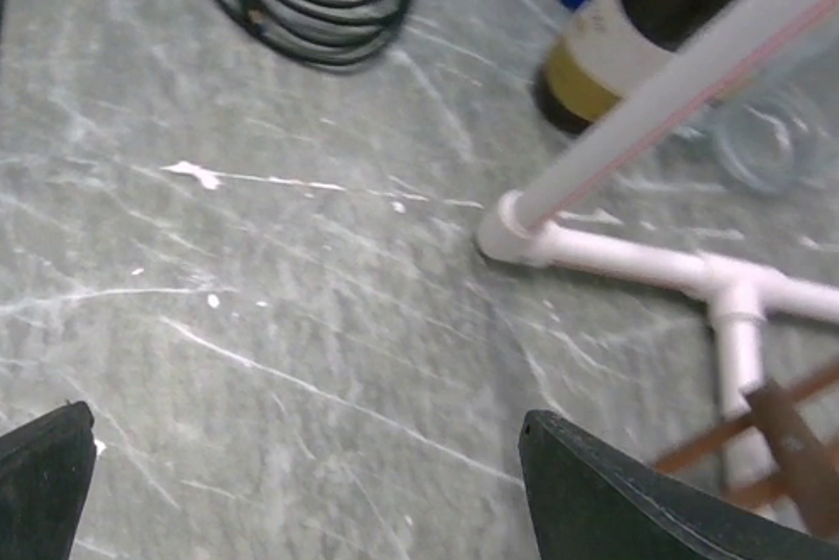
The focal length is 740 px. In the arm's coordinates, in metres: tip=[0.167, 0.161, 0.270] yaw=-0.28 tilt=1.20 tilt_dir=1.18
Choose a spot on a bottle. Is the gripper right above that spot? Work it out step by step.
Bottle: pixel (653, 4)
Spot straight below the gripper: (185, 515)
Gap right in the image ≈ 0.249 m
Gap up in the image ≈ 0.298 m
Image right, in the arm's axes = (cos(yaw), sin(yaw)) = (cos(-0.28), sin(-0.28)) = (0.961, -0.276)
Image up, in the arm's axes = (-sin(yaw), cos(yaw)) = (0.276, 0.961)
Move = gap right × image right + gap up × image up = 0.249 × (0.961, -0.276) + 0.298 × (0.276, 0.961) = (0.322, 0.218) m
Goal = tip + move = (0.167, 0.161) + (0.322, 0.218) = (0.489, 0.379) m
Distance to move = √(0.322² + 0.218²) = 0.389 m
Lined up (within 0.02 m)? 0.389 ≥ 0.02, so no
